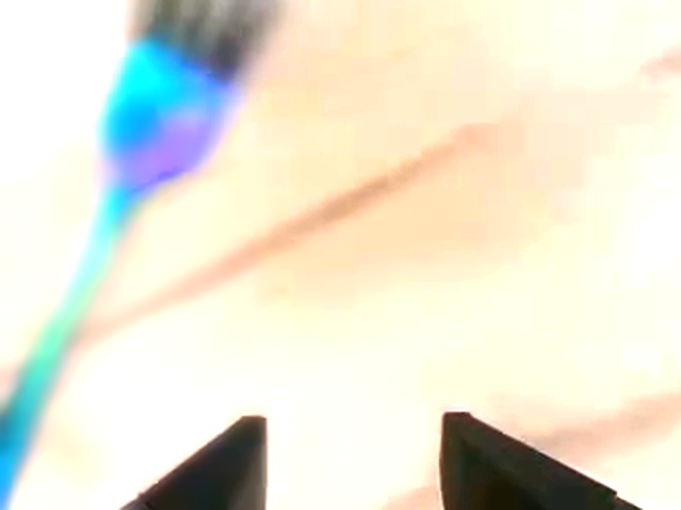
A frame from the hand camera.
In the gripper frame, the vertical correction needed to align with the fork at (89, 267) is 0.013 meters up.
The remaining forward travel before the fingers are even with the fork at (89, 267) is 0.069 meters.
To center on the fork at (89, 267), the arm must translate left.
